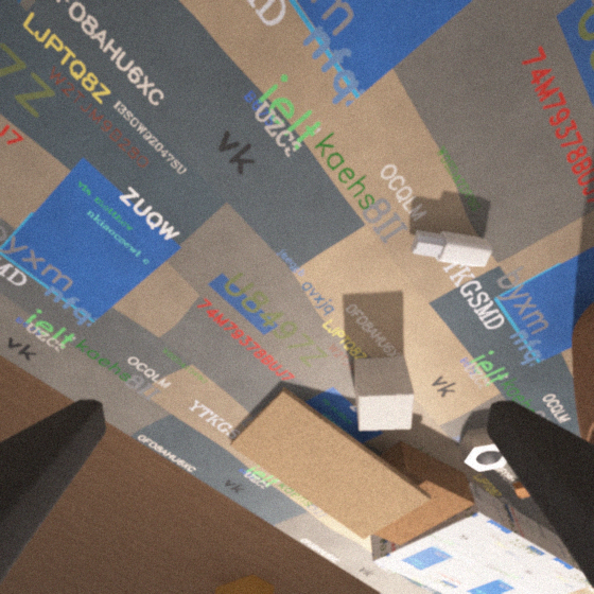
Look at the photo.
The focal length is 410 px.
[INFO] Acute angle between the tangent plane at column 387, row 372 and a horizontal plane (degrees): 90
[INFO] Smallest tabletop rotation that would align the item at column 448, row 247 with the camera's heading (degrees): 84
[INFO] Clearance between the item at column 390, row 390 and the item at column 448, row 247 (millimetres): 84
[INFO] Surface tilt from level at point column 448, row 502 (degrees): 0
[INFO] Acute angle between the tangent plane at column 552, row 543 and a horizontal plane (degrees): 90
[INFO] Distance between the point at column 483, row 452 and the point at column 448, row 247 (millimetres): 209
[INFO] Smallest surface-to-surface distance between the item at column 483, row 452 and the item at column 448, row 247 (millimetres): 162
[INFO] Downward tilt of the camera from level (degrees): 56
